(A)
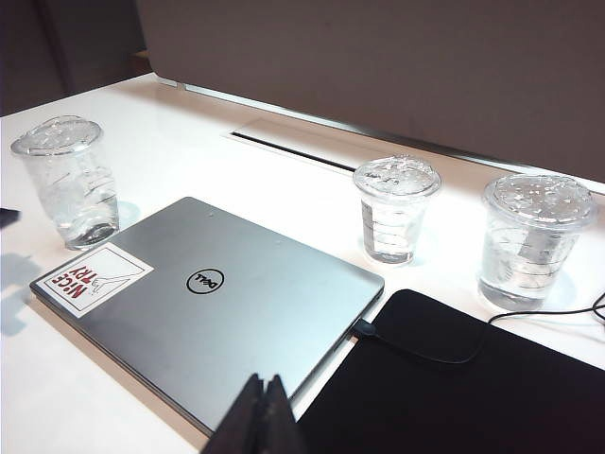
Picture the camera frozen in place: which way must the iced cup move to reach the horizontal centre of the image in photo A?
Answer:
left
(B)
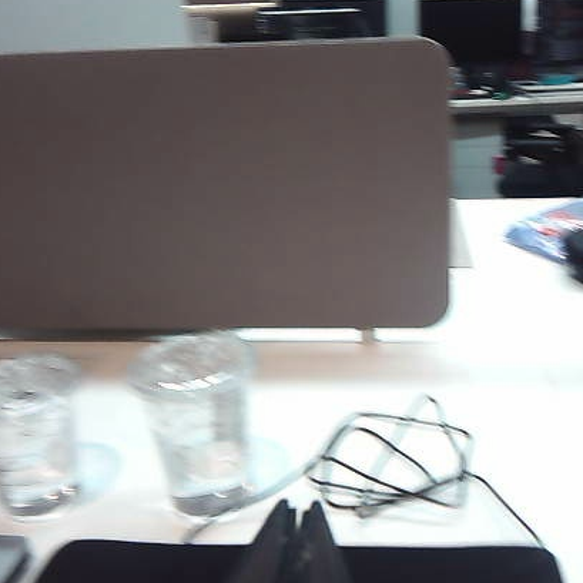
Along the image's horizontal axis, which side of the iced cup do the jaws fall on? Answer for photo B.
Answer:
right
